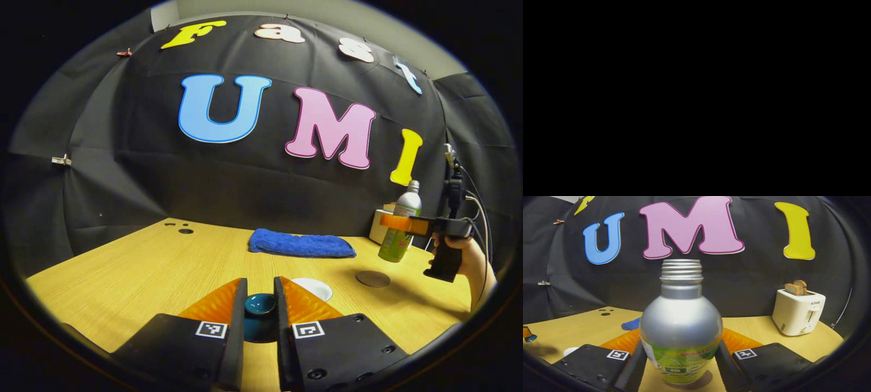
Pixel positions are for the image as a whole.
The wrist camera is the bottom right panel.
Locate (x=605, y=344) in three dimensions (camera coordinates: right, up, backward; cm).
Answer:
(-8.4, -5.7, -7.8)

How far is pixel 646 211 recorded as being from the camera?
1.023 feet

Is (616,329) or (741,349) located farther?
(616,329)

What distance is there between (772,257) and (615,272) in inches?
26.39

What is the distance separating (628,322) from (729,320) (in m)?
0.407

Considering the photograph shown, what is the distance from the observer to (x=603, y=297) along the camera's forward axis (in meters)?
0.540

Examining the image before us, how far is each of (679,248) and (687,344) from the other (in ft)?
1.240

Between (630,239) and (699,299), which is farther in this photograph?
(630,239)

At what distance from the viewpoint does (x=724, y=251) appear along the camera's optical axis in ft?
1.218

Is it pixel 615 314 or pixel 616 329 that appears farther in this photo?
pixel 615 314

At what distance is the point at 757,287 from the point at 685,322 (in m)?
0.419

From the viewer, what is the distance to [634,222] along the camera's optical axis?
1.110 feet

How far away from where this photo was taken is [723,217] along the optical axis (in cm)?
31.4

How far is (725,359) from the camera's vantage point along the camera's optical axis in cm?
8.2

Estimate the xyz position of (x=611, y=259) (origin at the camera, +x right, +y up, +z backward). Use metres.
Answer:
(-0.383, 0.176, -0.418)

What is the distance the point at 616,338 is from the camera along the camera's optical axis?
0.094 meters

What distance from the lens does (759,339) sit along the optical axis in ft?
1.026
